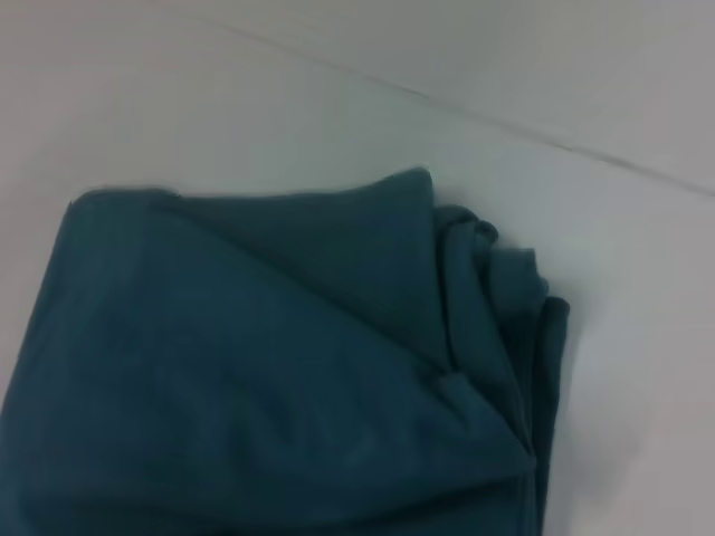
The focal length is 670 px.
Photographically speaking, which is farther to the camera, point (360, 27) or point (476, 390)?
point (360, 27)

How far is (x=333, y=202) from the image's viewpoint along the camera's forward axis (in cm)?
39.9

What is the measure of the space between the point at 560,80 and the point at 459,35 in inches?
3.18

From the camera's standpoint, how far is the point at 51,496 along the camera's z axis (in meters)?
0.321

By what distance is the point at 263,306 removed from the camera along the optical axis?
361 millimetres

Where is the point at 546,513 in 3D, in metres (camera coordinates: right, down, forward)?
(0.078, 0.104, 0.293)

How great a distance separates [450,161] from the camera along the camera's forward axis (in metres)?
0.405

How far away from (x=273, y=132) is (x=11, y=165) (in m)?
0.185

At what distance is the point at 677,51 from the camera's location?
418mm

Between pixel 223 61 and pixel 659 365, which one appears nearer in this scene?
pixel 659 365

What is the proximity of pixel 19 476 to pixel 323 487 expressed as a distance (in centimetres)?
15.0

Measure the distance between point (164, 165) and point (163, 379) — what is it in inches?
6.33

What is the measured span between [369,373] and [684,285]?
16.1 centimetres

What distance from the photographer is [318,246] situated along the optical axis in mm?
383

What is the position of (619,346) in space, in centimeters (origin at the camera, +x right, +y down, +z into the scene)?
(12.2, 3.7, 32.6)

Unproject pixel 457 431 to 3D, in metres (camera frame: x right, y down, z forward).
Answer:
(0.042, 0.073, 0.307)

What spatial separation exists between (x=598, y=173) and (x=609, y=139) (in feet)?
0.086

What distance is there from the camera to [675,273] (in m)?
0.341

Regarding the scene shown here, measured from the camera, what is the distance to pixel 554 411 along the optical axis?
314 millimetres

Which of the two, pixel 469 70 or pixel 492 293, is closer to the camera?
pixel 492 293

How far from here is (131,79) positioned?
499 millimetres
